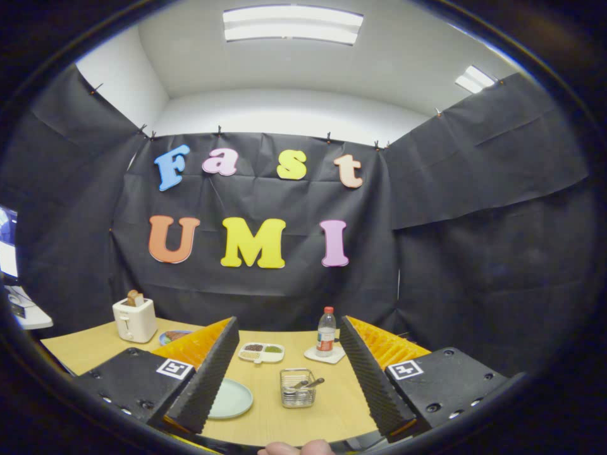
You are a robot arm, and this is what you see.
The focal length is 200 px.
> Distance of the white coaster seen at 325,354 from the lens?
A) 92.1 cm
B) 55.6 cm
B)
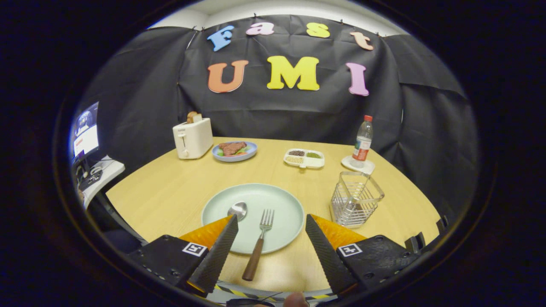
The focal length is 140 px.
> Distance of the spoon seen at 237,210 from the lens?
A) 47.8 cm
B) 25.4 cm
B)
